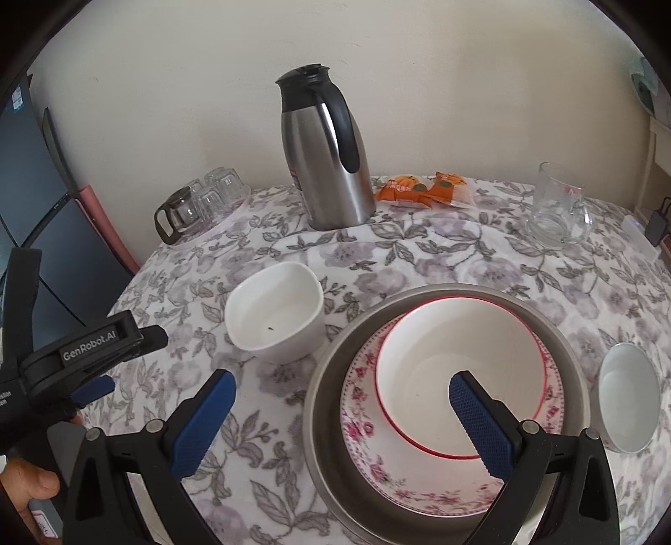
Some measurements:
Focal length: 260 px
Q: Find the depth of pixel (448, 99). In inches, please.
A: 14.6 inches
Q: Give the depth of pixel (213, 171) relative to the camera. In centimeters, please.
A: 60.4 centimeters
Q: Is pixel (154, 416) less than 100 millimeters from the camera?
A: nope
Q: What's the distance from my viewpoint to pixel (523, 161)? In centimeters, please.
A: 40.6 centimeters
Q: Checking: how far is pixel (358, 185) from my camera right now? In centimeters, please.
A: 37.9 centimeters
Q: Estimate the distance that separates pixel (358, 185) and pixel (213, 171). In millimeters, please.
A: 483 millimeters
